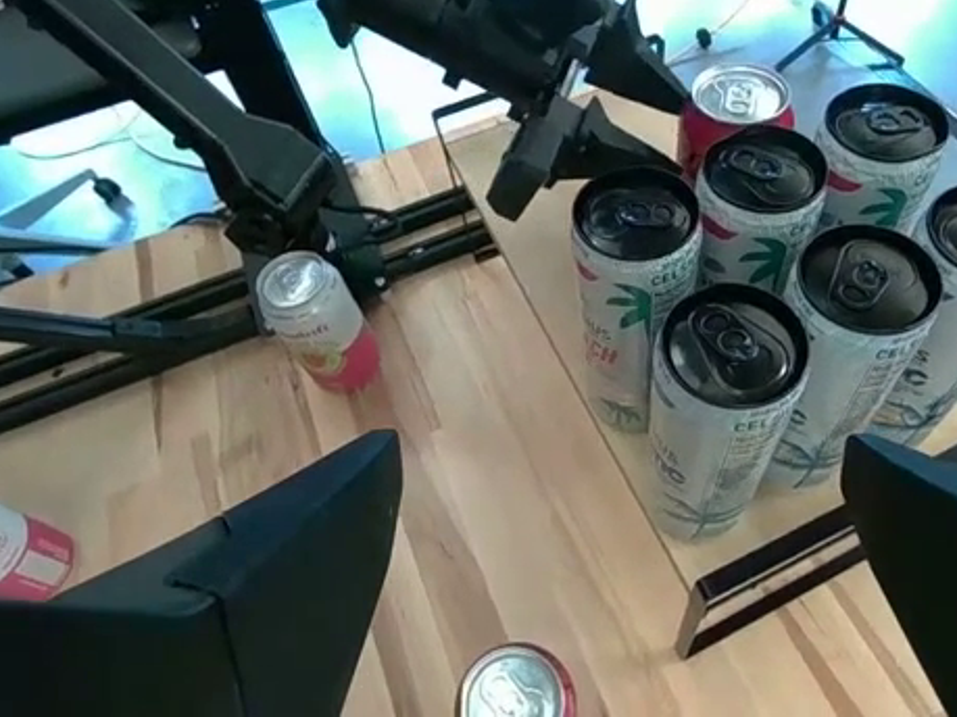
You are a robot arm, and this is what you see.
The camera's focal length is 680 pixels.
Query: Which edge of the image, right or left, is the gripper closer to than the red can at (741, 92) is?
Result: left
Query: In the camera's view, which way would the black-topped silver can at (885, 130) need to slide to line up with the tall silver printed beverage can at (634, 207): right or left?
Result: left
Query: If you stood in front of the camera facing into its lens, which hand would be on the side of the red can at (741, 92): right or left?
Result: left
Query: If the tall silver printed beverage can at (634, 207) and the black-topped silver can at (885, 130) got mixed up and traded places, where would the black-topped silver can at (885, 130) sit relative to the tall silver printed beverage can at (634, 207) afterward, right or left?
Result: left
